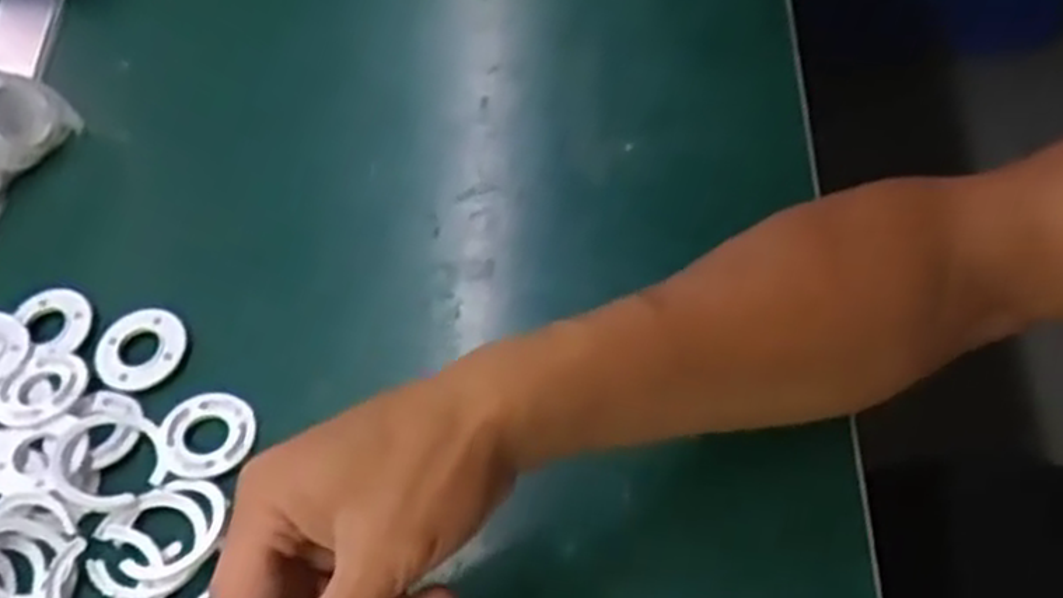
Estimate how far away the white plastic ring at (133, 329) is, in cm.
51.2
